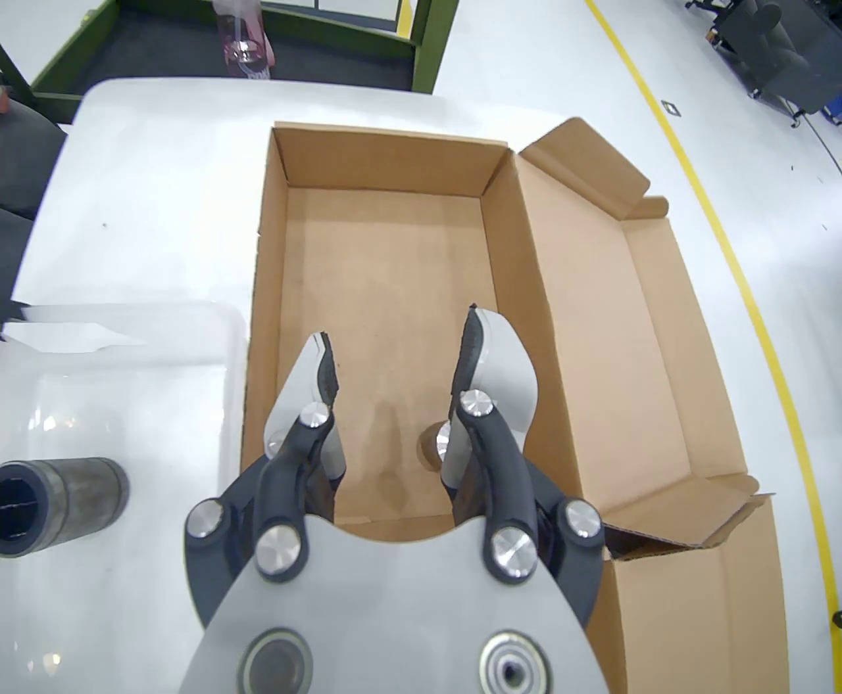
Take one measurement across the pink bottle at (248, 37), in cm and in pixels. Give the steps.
True size: about 8.0 cm
Edges: (221, 44), (266, 33)
Size in pixels = sqrt((266 - 221)^2 + (44 - 33)^2) = 46 px
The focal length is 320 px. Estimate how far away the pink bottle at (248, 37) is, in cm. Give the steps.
Distance = focal length * true size / size in pixels = 320 * 8.0 / 46 = 55.7 cm
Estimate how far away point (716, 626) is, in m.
0.244
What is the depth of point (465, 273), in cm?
31.3
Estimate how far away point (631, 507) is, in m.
0.220
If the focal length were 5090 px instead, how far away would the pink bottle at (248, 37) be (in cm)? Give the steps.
Distance = focal length * true size / size in pixels = 5090 * 8.0 / 46 = 885.2 cm
